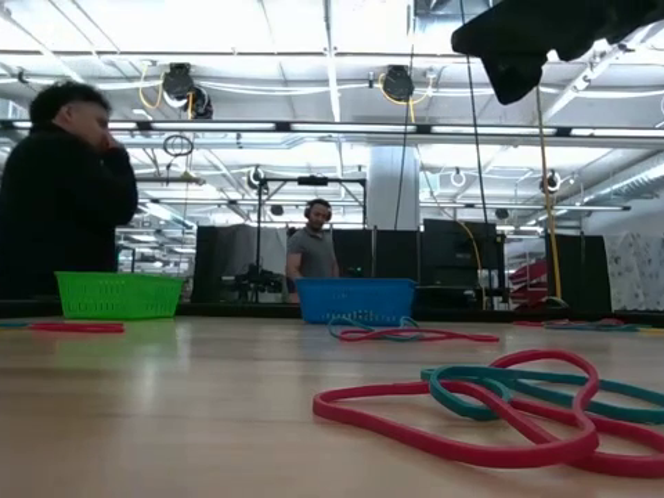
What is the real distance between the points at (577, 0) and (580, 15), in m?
0.010
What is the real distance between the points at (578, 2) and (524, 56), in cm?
4.6
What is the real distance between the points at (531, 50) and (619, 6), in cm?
5.9
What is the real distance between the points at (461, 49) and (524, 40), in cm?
4.1
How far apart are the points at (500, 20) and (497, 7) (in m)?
0.009
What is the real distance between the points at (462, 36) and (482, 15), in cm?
1.8
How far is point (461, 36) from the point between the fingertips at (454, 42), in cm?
0.6
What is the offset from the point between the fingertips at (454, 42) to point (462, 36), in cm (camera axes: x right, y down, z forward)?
0.5, -0.2, -0.5
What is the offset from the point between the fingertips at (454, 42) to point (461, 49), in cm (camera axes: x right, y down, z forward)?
0.5, 0.5, 0.0
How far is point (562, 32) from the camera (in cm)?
29.4
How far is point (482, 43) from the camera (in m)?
0.305
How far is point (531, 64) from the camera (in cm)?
33.3
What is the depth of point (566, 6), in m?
0.290
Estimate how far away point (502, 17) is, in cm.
30.3
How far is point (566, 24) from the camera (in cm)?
29.4
